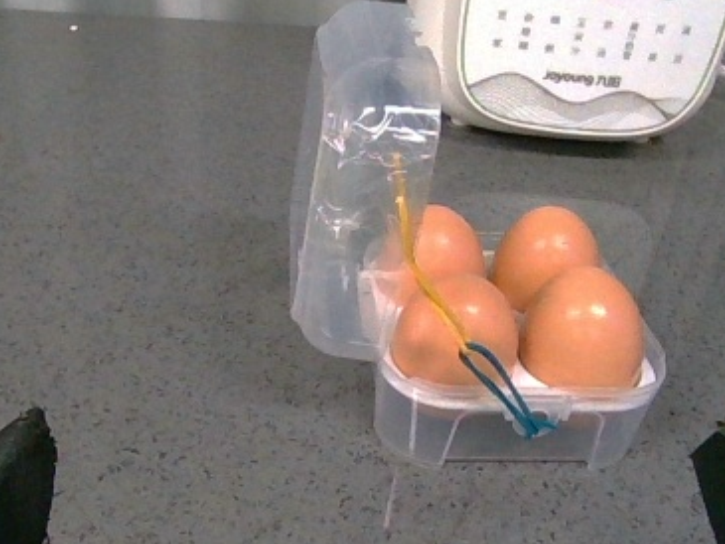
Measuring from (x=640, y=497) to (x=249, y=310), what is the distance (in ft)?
0.57

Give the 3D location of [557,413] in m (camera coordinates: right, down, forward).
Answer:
(0.064, 0.047, 0.269)

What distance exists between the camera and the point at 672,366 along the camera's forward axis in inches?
13.86

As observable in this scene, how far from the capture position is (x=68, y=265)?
371 millimetres

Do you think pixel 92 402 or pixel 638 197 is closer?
pixel 92 402

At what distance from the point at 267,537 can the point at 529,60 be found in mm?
344

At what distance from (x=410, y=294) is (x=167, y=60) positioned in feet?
1.45

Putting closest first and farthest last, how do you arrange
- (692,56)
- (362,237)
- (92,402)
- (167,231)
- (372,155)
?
1. (372,155)
2. (362,237)
3. (92,402)
4. (167,231)
5. (692,56)

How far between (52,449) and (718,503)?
84 millimetres

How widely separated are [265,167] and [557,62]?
7.37 inches

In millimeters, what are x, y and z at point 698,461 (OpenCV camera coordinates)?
(44, 25, 106)

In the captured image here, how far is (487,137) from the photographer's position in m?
0.55

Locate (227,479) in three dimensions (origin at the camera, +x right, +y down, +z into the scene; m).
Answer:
(-0.046, 0.071, 0.268)

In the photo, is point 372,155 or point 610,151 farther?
point 610,151

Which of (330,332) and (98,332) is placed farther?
(98,332)

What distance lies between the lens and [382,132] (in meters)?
0.23

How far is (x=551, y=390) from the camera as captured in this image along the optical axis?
27.0 cm

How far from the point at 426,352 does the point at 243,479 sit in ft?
0.25

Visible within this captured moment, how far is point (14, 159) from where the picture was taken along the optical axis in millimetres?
462

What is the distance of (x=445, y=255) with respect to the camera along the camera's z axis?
29.6cm

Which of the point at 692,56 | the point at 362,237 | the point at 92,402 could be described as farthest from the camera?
the point at 692,56

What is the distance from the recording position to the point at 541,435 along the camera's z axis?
27.7 cm

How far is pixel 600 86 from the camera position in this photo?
49.4 cm
